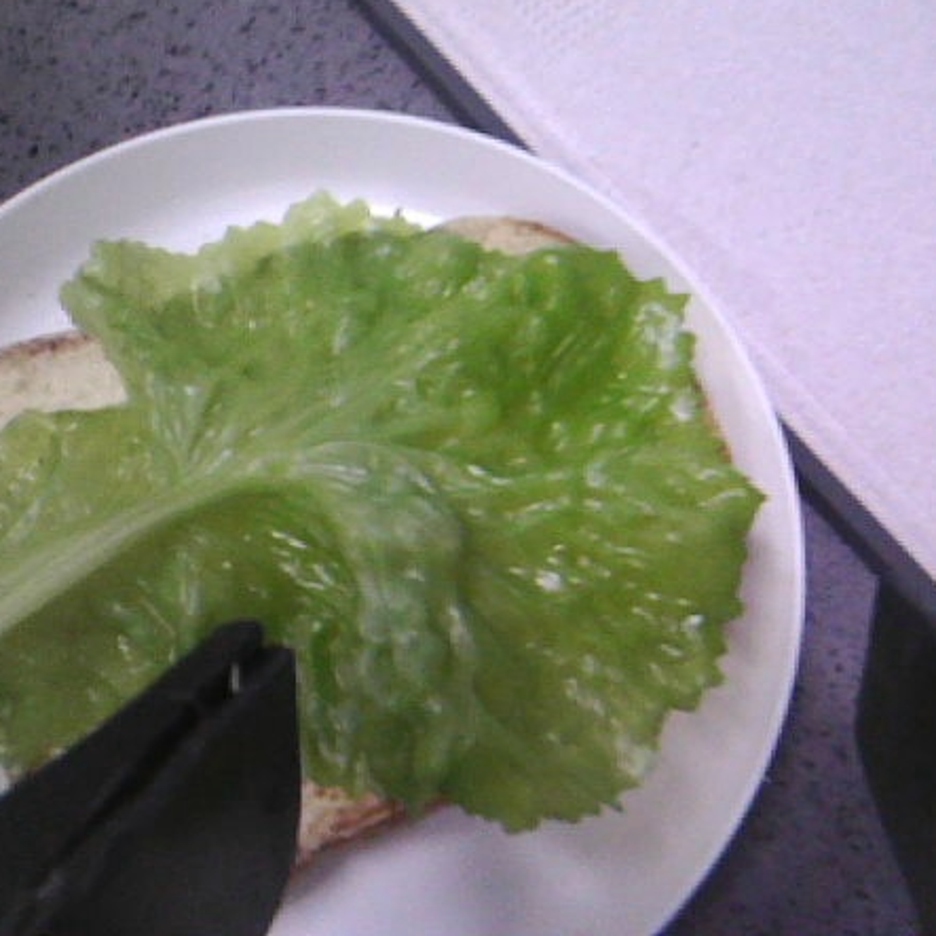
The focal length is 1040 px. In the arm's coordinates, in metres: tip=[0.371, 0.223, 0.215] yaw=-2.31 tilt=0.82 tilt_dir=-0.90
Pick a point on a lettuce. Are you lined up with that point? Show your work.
Lettuce: pixel (413, 448)
Going straight down, the gripper lands at: (528, 752)
Offset right in the picture ≈ -0.020 m
Offset up in the picture ≈ 0.049 m
Picture right, in the arm's axes = (cos(yaw), sin(yaw)) = (cos(-2.31), sin(-2.31)) = (-0.674, -0.739)
Picture up, in the arm's axes = (-sin(yaw), cos(yaw)) = (0.739, -0.674)
Move = offset right * picture right + offset up * picture up = -0.020 * (-0.674, -0.739) + 0.049 * (0.739, -0.674) = (0.050, -0.018) m
Target = tip + move = (0.371, 0.223) + (0.050, -0.018) = (0.421, 0.205) m
Distance to move = sqrt(0.050^2 + (-0.018)^2) = 0.053 m
Lined up (within 0.02 m)? 0.053 >= 0.02, so no
